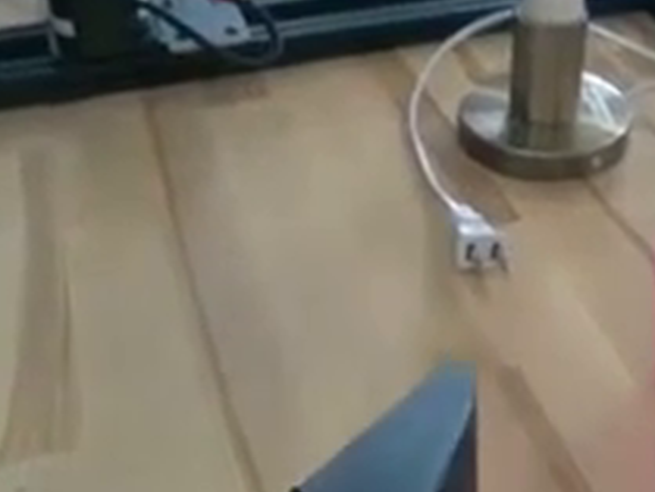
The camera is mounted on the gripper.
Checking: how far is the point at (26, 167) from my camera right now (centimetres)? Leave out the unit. 58
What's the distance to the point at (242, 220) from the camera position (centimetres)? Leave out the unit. 53
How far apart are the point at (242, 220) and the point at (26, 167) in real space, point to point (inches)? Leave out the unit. 5
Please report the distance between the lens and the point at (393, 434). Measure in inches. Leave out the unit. 3
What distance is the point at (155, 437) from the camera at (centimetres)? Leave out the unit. 42
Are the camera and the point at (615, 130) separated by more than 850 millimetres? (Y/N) N.
